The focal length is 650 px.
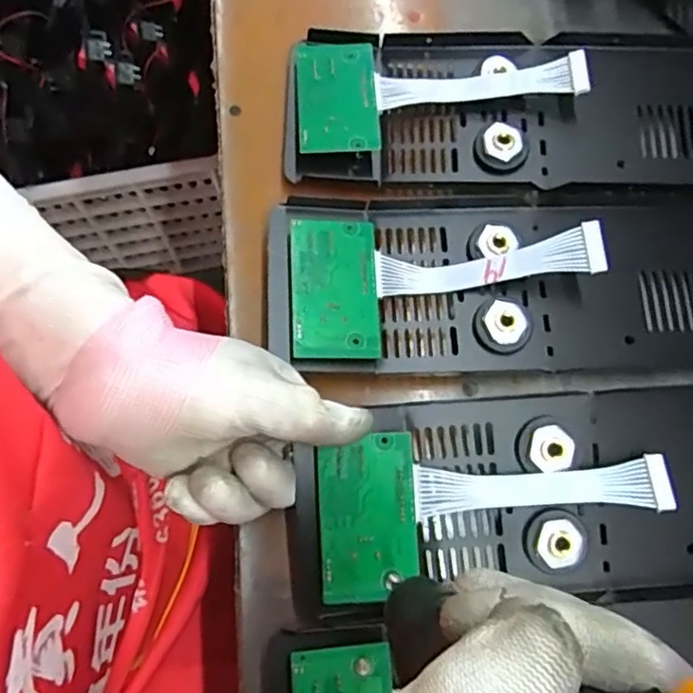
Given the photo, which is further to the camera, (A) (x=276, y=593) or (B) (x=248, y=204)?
(B) (x=248, y=204)

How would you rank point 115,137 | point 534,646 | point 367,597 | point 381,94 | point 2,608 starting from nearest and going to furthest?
point 534,646, point 2,608, point 367,597, point 381,94, point 115,137

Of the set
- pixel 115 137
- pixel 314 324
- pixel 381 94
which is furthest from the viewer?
pixel 115 137

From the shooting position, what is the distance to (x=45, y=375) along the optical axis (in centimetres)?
26.5

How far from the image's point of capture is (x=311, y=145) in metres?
0.35

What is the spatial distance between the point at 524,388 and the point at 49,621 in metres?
0.24

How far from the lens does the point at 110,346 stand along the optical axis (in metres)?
0.25

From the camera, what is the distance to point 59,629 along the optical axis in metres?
0.28

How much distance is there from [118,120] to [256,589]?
704 mm

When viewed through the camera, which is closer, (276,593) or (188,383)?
(188,383)

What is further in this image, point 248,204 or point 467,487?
point 248,204

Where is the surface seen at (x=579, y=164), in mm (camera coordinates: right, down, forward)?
(132, -103, 367)

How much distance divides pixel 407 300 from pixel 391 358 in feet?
0.11

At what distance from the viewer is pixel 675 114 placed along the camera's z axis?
1.245 feet

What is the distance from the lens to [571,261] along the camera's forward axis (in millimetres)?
326

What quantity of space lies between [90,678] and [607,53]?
449 mm

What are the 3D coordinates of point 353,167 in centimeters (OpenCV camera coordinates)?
(0.4, -10.2, 36.8)

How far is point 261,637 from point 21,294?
0.19 meters

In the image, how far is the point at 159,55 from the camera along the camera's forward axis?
28.98 inches

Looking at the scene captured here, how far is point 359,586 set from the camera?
11.43 inches

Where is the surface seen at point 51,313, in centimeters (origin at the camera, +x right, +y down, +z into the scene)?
(-12.0, -1.3, 26.2)

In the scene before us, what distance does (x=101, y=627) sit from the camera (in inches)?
13.04

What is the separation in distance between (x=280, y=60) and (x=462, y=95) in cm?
11.5
